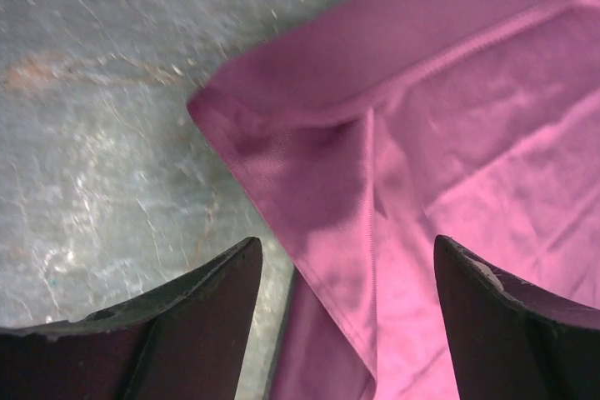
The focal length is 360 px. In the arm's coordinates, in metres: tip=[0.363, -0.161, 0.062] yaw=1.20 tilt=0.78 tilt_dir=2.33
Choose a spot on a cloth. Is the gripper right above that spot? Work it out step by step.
Cloth: at (481, 121)
Going straight down, the gripper lands at: (309, 218)
Offset right in the picture ≈ 0.114 m
Offset up in the picture ≈ 0.053 m
Picture right, in the arm's axes = (cos(yaw), sin(yaw)) = (cos(1.20), sin(1.20)) = (0.362, 0.932)
Picture up, in the arm's axes = (-sin(yaw), cos(yaw)) = (-0.932, 0.362)
Move = offset right * picture right + offset up * picture up = 0.114 * (0.362, 0.932) + 0.053 * (-0.932, 0.362) = (-0.008, 0.125) m
Goal = tip + move = (0.363, -0.161) + (-0.008, 0.125) = (0.355, -0.036) m
Length of the move = sqrt((-0.008)^2 + 0.125^2) = 0.125 m
Lined up (within 0.02 m)? 0.125 >= 0.02, so no
